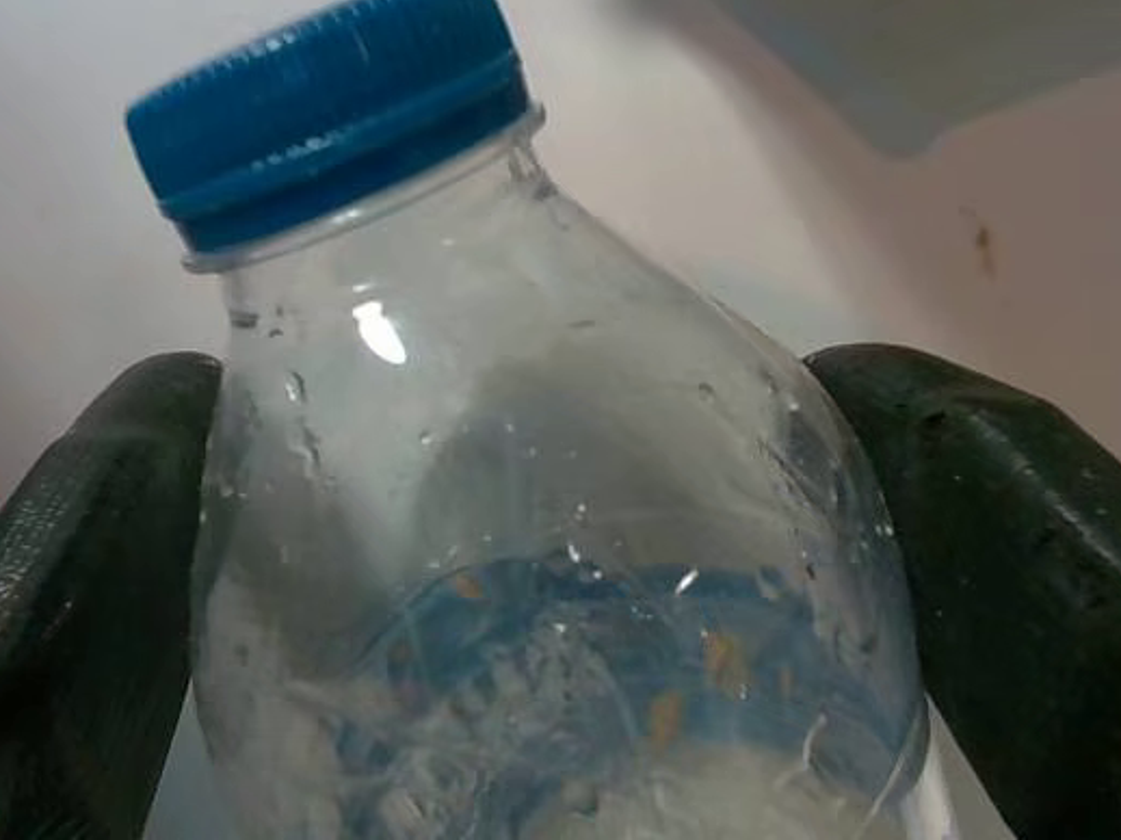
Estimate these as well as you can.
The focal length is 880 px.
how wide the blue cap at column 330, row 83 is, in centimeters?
The blue cap at column 330, row 83: about 1.3 cm.

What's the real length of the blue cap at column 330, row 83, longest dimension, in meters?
0.030 m or so.

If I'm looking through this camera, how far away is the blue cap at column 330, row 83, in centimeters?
Depth: 6.1 cm.

